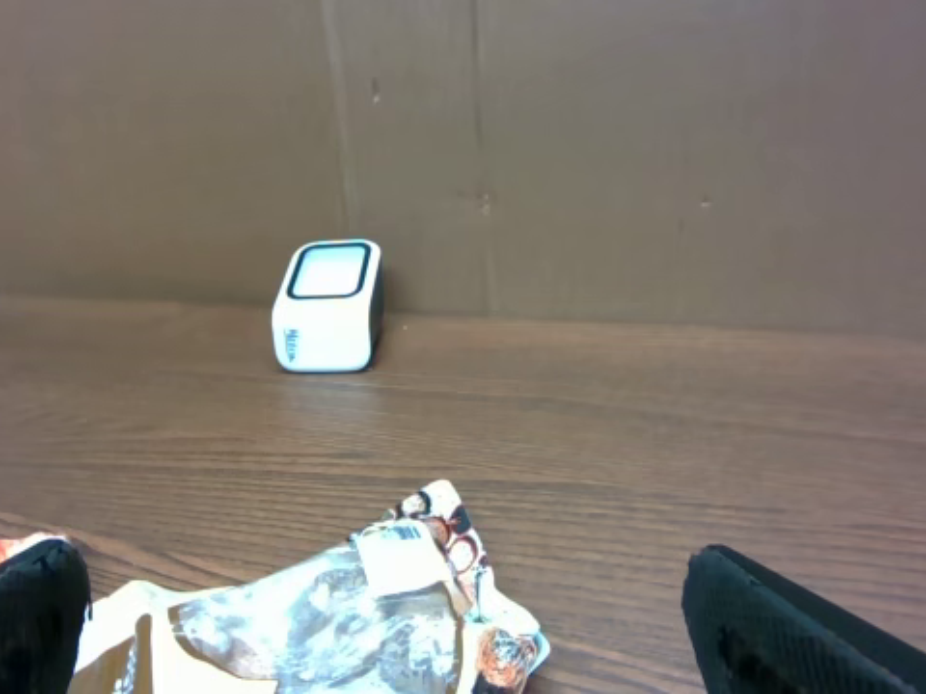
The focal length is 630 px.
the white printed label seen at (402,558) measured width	3.7 centimeters.
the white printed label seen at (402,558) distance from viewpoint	30.9 centimeters.
